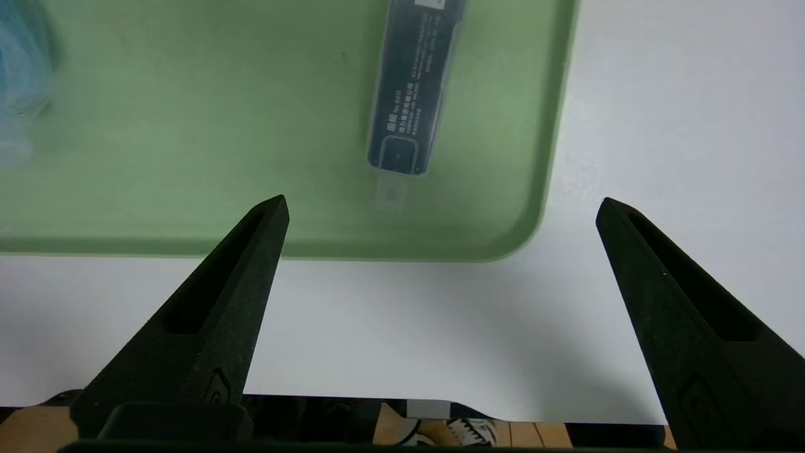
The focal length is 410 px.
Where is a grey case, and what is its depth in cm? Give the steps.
Position in the image: (414, 94)
Endpoints: (380, 75), (444, 89)
Span in pixels = √((444 - 380)² + (89 - 75)²) = 66 px
Physical span ≈ 3.2 cm
Depth = focal length · physical span / span in pixels = 410 · 3.2 / 66 = 19.9 cm
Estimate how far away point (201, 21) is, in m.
0.201
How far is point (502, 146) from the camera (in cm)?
22.6
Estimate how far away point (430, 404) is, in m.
0.335
